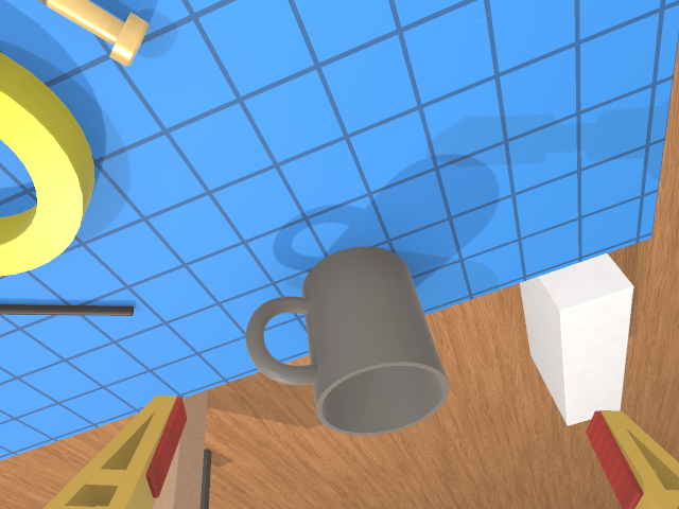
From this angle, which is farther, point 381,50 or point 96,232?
point 96,232

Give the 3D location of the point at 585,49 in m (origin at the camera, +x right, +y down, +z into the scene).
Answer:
(0.116, -0.097, 0.229)

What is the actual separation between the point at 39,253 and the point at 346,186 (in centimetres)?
15.6

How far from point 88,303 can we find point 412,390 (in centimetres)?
20.2

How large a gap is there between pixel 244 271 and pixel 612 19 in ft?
0.752

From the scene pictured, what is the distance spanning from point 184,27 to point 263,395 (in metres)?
1.887

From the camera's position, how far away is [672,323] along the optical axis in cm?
202.1

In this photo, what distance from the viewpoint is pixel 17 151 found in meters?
0.198

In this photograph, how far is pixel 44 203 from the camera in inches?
8.51

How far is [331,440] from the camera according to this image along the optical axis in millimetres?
2295

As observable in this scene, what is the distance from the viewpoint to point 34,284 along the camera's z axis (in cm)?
27.8

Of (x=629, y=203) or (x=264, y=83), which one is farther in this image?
(x=629, y=203)

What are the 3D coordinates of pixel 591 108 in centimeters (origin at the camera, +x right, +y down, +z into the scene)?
(13.1, -7.6, 25.1)

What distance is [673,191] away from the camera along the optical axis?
1.502m

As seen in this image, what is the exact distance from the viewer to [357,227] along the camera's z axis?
283 millimetres

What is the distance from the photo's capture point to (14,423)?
36.8 centimetres

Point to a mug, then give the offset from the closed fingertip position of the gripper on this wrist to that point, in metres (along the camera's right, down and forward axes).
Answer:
(355, 337), offset (-0.003, 0.005, 0.132)

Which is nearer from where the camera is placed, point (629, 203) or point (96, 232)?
point (96, 232)
